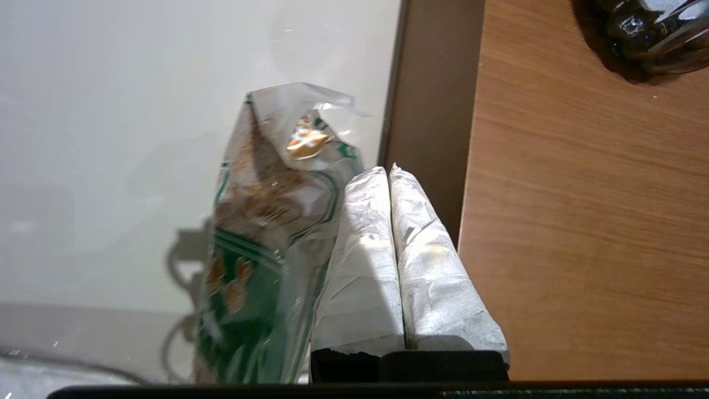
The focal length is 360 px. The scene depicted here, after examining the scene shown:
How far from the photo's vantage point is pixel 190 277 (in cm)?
21.7

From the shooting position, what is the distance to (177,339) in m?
0.210

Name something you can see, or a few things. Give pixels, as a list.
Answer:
- bag [266, 232]

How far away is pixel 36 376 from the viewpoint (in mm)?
191

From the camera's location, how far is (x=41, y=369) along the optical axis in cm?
19.2
